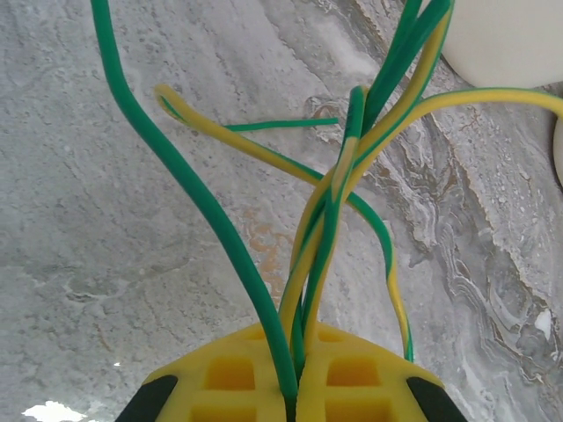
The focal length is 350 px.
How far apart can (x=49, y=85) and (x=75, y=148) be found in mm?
21

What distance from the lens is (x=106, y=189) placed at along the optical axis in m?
0.119

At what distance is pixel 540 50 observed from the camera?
15.1 cm

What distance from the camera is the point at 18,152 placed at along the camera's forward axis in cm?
10.8

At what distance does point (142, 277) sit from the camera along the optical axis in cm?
12.4

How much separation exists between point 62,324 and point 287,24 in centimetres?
14.6

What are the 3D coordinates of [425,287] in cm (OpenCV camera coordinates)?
(7.5, 4.1, 18.6)

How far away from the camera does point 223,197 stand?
0.138 meters

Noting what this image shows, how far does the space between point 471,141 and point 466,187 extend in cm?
2.8

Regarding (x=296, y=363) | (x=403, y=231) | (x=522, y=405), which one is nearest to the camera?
(x=296, y=363)

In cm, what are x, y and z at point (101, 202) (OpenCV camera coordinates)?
(-6.4, -0.3, 11.8)

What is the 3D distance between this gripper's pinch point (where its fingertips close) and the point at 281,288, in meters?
0.055

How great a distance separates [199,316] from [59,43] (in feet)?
0.350

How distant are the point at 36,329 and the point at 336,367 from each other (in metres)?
0.099

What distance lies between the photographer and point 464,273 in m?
0.200

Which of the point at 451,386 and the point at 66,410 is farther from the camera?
the point at 451,386

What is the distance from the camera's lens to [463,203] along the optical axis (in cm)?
20.0

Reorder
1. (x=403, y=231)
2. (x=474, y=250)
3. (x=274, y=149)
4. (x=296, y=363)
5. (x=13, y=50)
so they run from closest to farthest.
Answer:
(x=296, y=363) < (x=13, y=50) < (x=274, y=149) < (x=403, y=231) < (x=474, y=250)

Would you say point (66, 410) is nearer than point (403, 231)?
Yes

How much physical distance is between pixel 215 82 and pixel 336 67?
6.0cm

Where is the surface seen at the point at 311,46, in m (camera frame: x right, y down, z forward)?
(0.012, -0.075, 0.156)

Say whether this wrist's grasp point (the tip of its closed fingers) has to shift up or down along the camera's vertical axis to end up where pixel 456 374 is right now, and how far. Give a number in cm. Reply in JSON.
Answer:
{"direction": "down", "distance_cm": 5.9}

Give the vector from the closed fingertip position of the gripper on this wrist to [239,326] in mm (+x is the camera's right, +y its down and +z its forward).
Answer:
(-20, 12, 47)

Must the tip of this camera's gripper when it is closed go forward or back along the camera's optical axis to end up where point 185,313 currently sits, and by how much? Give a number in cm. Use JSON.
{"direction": "forward", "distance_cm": 3.7}

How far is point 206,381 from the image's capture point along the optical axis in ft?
0.209

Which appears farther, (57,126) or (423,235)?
(423,235)

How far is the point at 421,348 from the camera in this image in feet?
0.605
